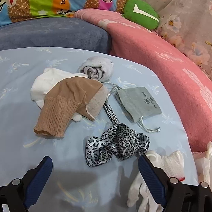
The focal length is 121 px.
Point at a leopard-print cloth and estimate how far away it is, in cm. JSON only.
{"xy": [116, 144], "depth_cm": 15.8}
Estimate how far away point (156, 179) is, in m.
0.07
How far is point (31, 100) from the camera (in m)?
0.17
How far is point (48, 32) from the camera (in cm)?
37.2
